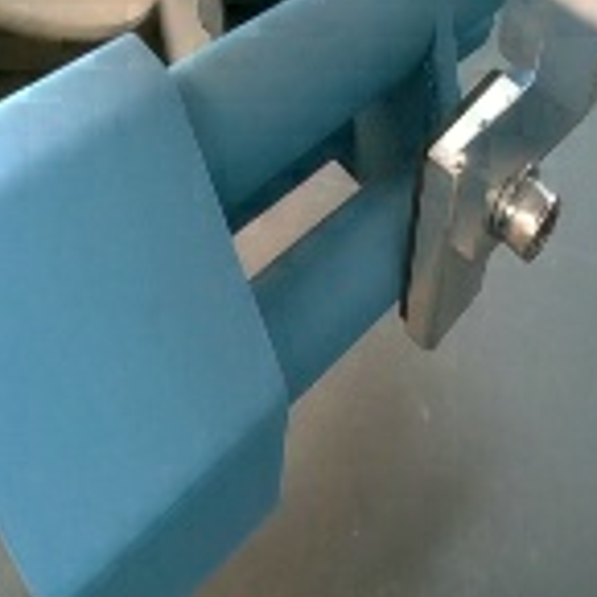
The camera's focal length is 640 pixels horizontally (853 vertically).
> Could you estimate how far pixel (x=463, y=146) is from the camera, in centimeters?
11.5 cm
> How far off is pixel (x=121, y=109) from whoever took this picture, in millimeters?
98 mm
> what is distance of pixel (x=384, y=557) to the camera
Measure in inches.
8.3 in
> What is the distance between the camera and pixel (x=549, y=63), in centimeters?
11.6 cm
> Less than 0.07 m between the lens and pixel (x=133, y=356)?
No
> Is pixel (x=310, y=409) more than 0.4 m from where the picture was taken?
No
